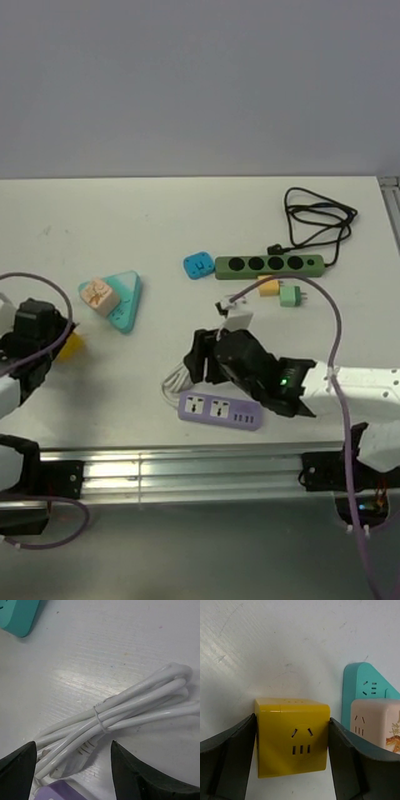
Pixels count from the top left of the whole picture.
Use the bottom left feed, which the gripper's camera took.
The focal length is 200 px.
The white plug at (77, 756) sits 1.9 inches from the gripper's fingertips.
